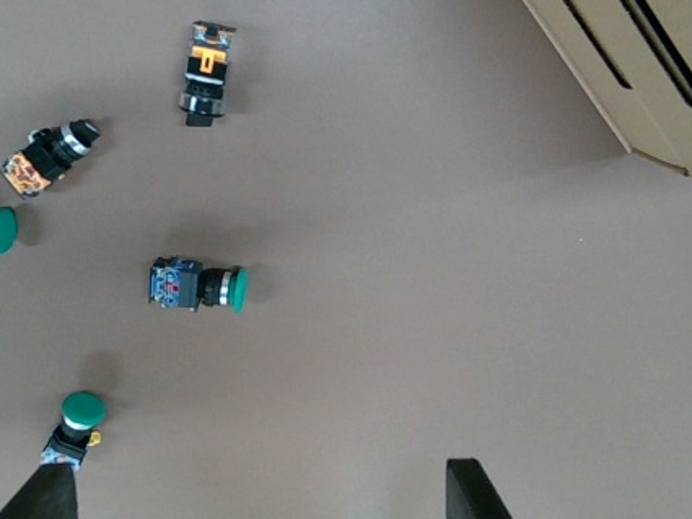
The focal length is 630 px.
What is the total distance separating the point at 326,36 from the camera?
0.477 m

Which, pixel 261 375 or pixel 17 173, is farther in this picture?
pixel 261 375

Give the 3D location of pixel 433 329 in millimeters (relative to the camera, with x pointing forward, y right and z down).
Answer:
(577, 78, 63)

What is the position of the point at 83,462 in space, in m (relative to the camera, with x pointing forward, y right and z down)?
(0.606, -0.258, 0.200)

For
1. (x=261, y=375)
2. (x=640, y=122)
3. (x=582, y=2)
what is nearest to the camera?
(x=582, y=2)

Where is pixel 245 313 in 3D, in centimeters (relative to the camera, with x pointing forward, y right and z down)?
(55.8, -9.0, 4.7)

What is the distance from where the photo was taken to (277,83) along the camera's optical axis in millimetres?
487

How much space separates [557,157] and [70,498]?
0.470m

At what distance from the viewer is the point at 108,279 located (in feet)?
1.761

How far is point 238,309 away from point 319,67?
21.3cm

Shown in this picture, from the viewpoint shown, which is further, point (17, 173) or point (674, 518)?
point (674, 518)

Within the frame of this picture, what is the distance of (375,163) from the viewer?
20.33 inches

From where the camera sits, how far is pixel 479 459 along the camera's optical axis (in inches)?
24.96

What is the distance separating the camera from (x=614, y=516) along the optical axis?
67.1 cm

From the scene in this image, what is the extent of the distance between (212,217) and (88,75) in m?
0.148

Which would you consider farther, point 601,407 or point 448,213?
point 601,407

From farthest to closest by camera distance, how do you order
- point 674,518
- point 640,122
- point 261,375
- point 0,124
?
point 674,518, point 261,375, point 0,124, point 640,122

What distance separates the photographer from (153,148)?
49.8cm

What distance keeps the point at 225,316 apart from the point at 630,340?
0.370 m

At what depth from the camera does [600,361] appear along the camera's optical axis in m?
0.602

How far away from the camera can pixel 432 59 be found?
48.9cm

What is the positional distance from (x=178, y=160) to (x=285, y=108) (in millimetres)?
97

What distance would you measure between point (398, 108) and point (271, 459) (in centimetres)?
35.6
